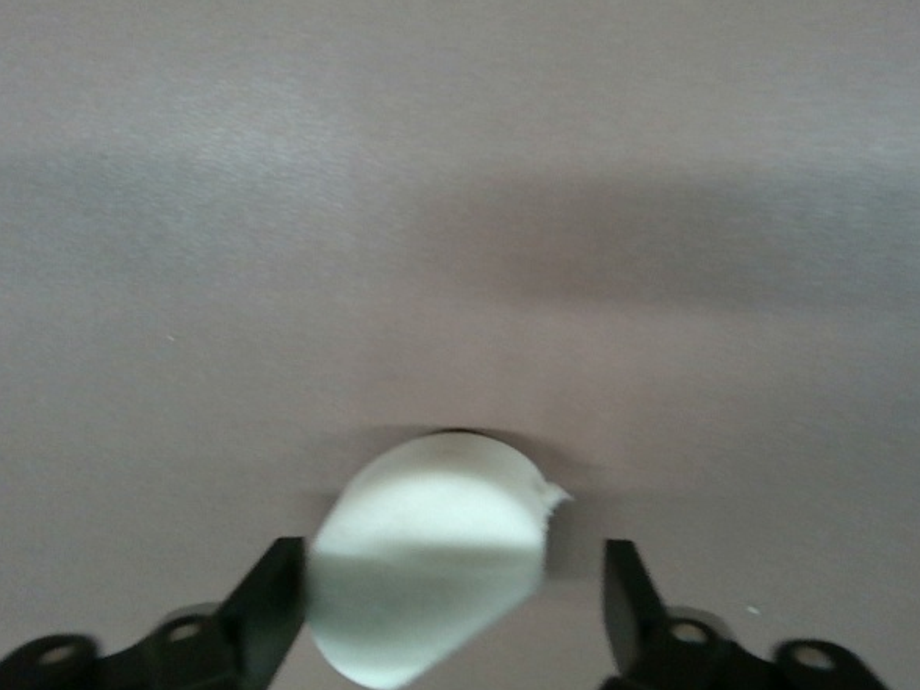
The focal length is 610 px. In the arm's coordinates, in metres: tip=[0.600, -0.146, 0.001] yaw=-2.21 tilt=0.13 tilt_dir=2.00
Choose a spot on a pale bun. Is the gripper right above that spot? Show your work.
Pale bun: pixel (432, 559)
Spot straight below the gripper: (453, 583)
Gap right in the image ≈ 0.000 m
Gap up in the image ≈ 0.026 m
Image right, in the arm's axes = (cos(yaw), sin(yaw)) = (cos(-2.21), sin(-2.21)) = (-0.597, -0.803)
Image up, in the arm's axes = (-sin(yaw), cos(yaw)) = (0.803, -0.597)
Move = gap right × image right + gap up × image up = 0.000 × (-0.597, -0.803) + 0.026 × (0.803, -0.597) = (0.021, -0.016) m
Target = tip + move = (0.600, -0.146) + (0.021, -0.016) = (0.621, -0.162) m
Length of the move = √(0.021² + (-0.016)²) = 0.026 m
Lined up (within 0.02 m)? 0.026 ≥ 0.02, so no
